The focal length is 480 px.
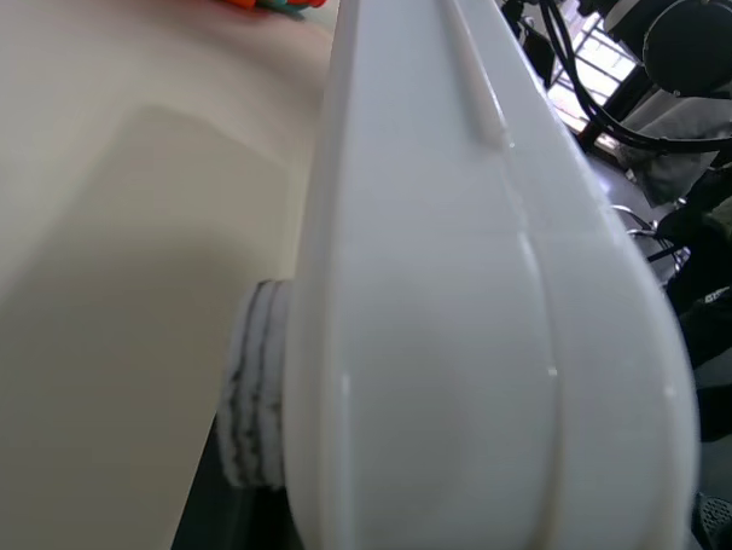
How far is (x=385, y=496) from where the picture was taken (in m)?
0.06

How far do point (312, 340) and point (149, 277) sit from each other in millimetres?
92

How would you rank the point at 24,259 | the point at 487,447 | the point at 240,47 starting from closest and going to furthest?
1. the point at 487,447
2. the point at 24,259
3. the point at 240,47

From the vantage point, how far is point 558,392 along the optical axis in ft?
0.20

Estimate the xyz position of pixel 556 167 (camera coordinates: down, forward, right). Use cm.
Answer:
(-1.7, 7.5, 3.0)

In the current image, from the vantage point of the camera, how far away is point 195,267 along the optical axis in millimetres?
147

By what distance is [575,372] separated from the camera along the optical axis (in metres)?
0.06

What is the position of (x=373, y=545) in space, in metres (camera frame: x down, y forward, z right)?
(0.035, 0.062, 0.001)

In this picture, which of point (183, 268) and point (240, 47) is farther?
point (240, 47)

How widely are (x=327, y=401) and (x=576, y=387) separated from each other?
3.2cm

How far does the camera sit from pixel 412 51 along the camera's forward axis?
0.249 ft

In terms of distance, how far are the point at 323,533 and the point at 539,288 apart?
0.143 feet

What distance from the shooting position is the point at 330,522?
62 millimetres

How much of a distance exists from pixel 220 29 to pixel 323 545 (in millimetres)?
279

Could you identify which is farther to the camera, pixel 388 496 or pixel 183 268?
pixel 183 268

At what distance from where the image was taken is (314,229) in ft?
0.24

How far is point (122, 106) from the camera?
184 mm
